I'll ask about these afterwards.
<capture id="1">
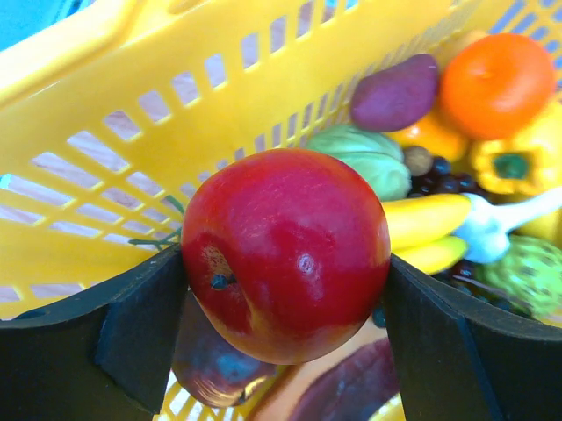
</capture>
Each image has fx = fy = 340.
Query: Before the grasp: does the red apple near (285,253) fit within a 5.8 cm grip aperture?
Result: no
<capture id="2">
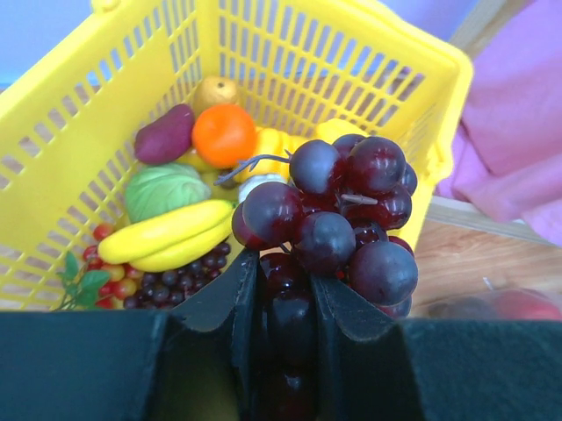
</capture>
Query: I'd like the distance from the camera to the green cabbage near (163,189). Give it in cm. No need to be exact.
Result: about 39 cm
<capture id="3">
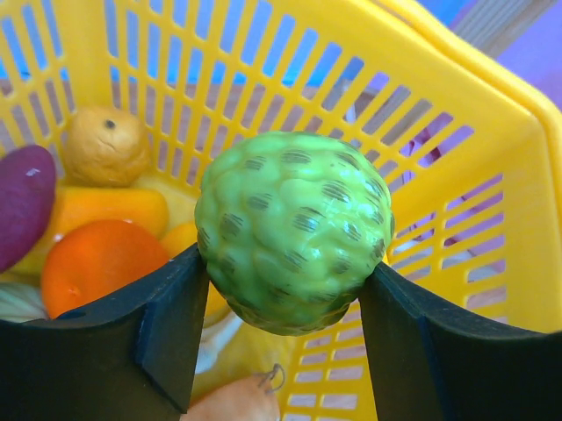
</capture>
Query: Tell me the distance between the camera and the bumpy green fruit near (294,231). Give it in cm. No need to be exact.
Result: about 10 cm
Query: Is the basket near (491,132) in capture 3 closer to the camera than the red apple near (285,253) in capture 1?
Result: no
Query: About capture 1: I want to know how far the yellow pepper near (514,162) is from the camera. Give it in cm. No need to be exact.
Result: about 29 cm
